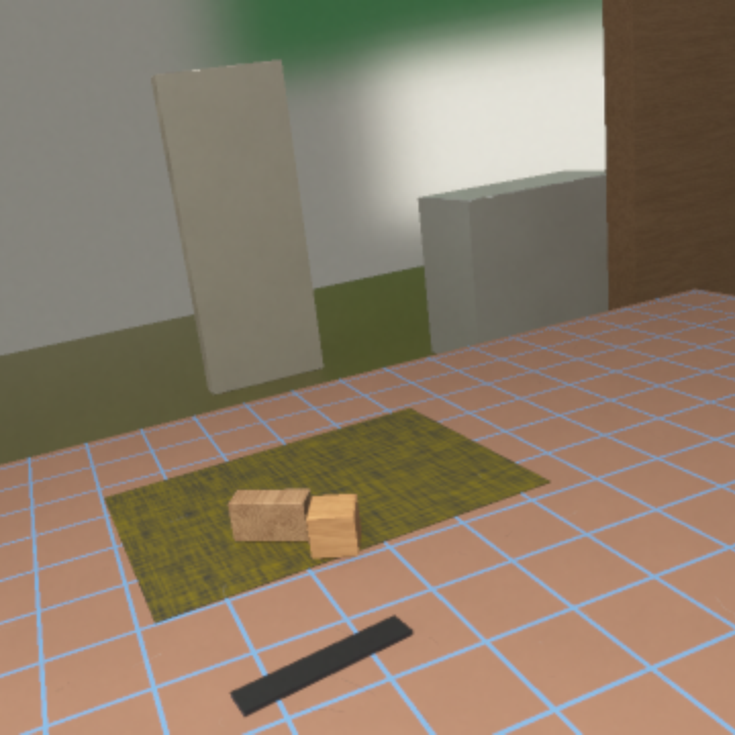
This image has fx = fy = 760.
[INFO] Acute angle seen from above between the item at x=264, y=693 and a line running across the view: 33°
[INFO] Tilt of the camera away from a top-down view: 72°
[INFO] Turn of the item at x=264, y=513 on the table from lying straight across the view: 9°
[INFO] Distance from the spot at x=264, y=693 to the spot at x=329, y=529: 0.135 meters
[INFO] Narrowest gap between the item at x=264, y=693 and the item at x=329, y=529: 0.072 meters
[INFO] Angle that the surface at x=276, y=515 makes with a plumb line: 1°
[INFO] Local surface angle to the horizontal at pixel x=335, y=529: 90°
